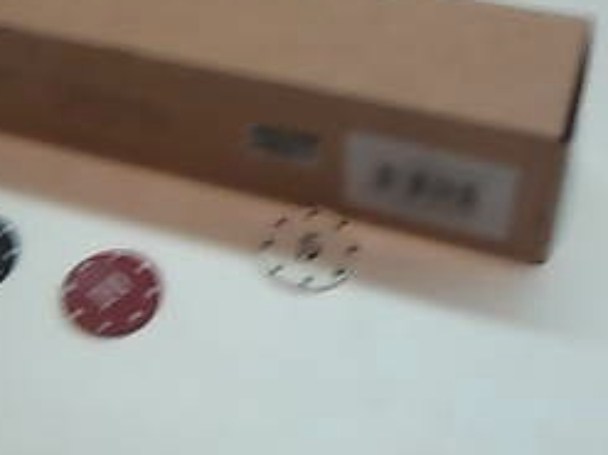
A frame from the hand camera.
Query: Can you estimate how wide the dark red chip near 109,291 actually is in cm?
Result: 3.8
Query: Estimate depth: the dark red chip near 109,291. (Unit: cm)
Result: 42.4
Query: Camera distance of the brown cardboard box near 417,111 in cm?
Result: 38.1
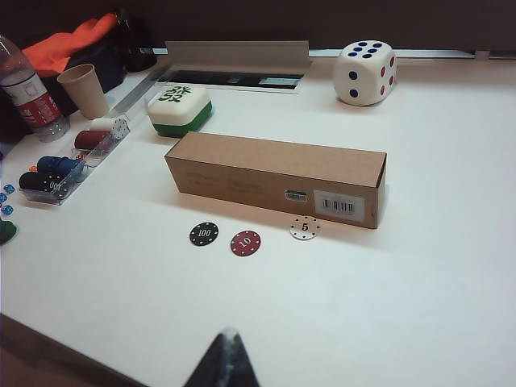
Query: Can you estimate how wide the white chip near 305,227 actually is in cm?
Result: 3.7
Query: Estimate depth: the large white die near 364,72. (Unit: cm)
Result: 59.1
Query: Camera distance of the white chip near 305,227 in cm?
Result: 45.8
